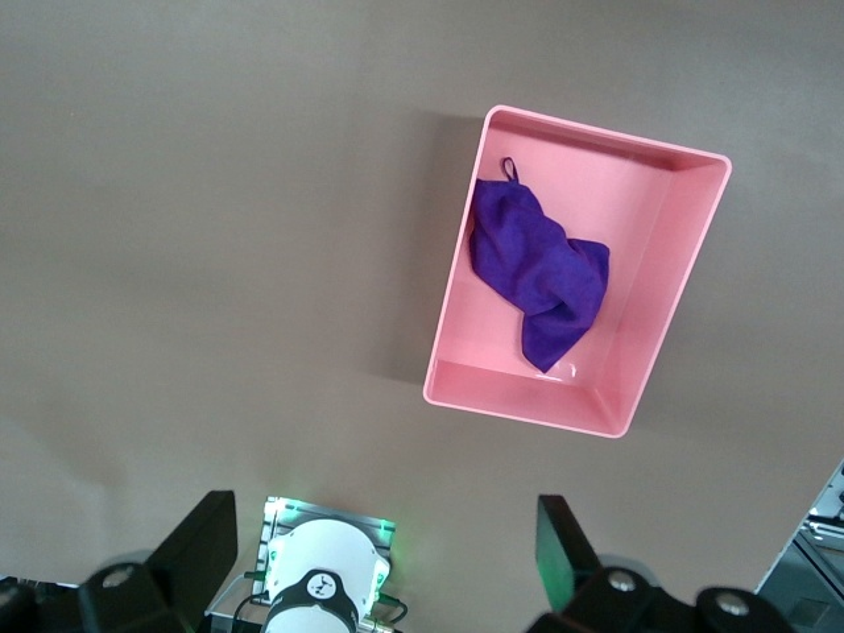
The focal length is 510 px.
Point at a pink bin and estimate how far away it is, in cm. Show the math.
Pixel: (642, 197)
Endpoints: (455, 251), (677, 302)
Span in pixels = √((677 - 455)² + (302 - 251)²) = 228 px
Real span ≈ 25.2 cm
Distance = focal length · real span / span in pixels = 510 · 25.2 / 228 = 56.4 cm
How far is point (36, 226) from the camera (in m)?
0.623
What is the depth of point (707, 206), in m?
0.505
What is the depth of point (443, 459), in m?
0.729
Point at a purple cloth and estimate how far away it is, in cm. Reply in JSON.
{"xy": [551, 276], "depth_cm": 58.2}
